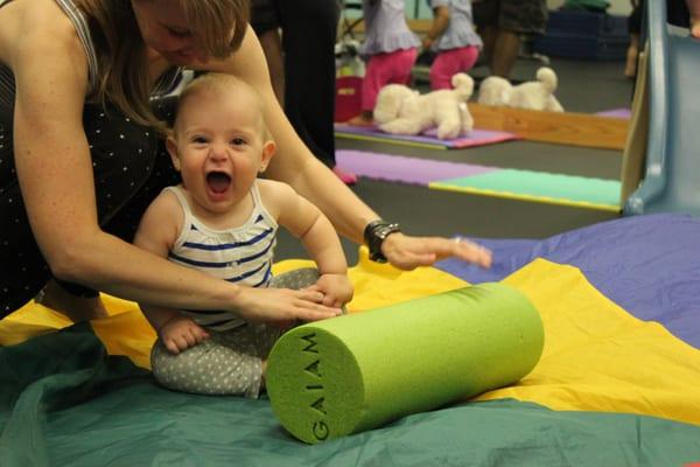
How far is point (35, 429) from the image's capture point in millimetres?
1297

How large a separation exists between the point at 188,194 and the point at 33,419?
1.30 feet

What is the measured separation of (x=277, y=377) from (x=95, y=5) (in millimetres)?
538

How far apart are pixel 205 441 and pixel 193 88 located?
1.69ft

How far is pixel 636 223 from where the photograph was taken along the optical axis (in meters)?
2.27

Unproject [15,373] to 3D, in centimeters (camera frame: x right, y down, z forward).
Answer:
(-48, 20, 157)

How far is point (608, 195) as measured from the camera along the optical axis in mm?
3588

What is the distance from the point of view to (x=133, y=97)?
1.56 m

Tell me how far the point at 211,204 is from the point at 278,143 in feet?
0.87

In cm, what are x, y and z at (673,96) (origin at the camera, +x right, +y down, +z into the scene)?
(90, -38, 301)

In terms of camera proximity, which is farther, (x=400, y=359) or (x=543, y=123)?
(x=543, y=123)

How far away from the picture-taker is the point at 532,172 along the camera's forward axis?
4.03 m

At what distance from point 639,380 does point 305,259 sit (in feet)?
3.66

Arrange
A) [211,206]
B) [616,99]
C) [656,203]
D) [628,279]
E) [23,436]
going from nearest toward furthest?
[23,436], [211,206], [628,279], [656,203], [616,99]

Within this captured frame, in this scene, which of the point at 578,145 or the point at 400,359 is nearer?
the point at 400,359

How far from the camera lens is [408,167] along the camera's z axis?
402cm

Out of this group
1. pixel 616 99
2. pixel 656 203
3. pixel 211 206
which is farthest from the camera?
pixel 616 99

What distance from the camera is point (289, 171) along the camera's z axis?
69.9 inches

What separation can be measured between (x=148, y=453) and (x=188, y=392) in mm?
250

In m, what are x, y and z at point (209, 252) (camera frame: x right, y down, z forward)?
(-0.20, 0.03, 1.52)

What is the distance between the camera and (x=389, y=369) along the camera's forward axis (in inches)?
50.7

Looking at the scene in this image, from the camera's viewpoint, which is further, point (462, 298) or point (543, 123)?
point (543, 123)

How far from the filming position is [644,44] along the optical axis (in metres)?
3.29
